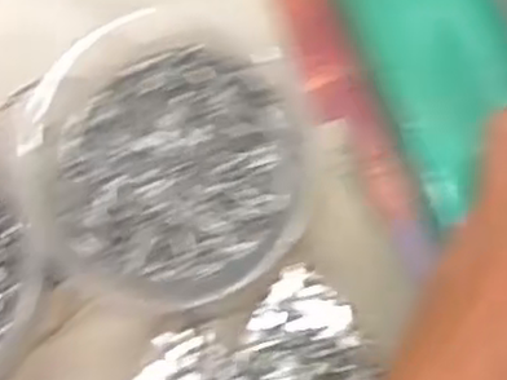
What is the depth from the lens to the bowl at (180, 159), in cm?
39.0
